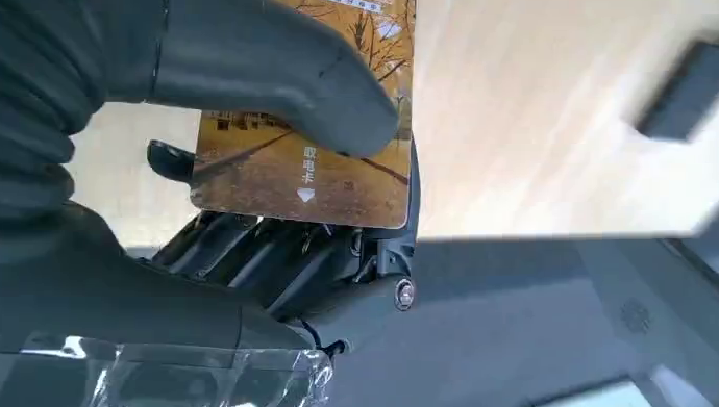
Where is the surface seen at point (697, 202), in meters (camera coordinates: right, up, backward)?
(0.329, 0.001, -0.422)

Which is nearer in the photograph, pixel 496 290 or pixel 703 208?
pixel 703 208

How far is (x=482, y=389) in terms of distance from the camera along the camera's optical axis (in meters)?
2.368

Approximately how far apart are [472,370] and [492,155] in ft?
6.999

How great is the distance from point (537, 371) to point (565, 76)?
8.424ft

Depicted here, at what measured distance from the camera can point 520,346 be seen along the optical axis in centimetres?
222.1

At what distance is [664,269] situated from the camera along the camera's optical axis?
122.2 cm

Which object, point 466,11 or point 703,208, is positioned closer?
point 466,11

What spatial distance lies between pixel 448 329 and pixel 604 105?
5.606 feet

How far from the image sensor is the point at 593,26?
0.841ft

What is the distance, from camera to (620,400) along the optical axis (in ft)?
9.502

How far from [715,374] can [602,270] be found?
377mm

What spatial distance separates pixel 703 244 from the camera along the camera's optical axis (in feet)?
6.980

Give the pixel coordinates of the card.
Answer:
[342, 191]

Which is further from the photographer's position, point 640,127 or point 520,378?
point 520,378

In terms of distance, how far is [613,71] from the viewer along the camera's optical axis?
0.283 meters

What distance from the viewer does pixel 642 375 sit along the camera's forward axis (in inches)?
121.39

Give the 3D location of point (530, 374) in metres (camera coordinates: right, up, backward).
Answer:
(0.954, -0.951, -2.465)
